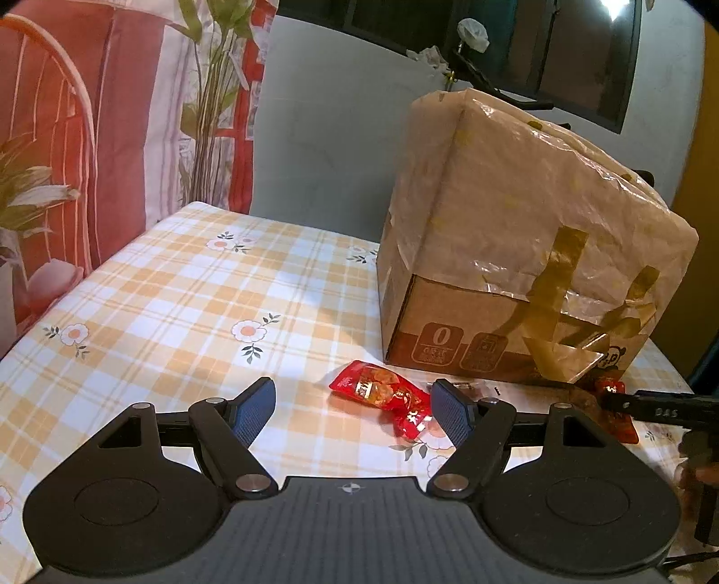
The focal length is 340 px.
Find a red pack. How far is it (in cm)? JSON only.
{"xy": [370, 384], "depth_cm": 24.1}
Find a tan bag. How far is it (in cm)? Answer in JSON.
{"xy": [530, 260], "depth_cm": 22.2}
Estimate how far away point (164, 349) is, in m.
0.24
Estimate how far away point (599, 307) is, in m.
0.24
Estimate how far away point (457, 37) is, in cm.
130.1
